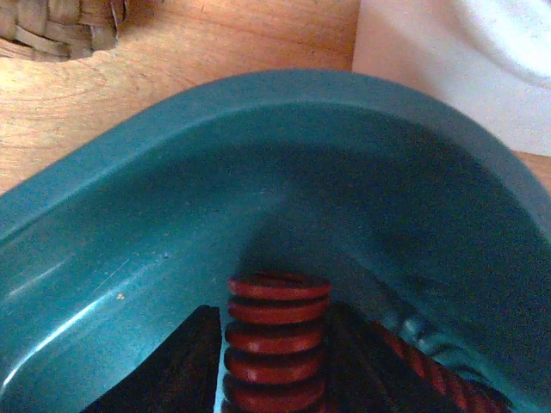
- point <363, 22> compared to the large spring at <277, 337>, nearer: the large spring at <277, 337>
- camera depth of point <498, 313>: 8 centimetres
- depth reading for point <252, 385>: 8 centimetres
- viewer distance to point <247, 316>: 8 centimetres
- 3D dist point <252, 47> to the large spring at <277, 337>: 9 centimetres
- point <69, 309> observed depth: 10 centimetres
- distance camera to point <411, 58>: 12 centimetres
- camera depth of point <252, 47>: 11 centimetres
